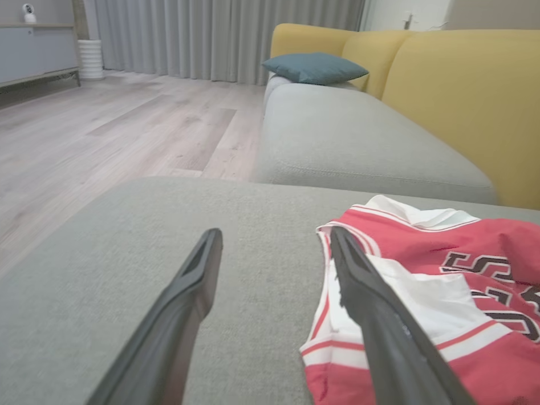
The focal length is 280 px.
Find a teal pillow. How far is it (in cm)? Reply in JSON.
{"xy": [321, 69], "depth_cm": 153.2}
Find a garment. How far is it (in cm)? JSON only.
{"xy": [526, 317], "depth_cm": 21.4}
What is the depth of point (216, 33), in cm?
318.9
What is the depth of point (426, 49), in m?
1.100
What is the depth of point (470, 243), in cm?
27.0
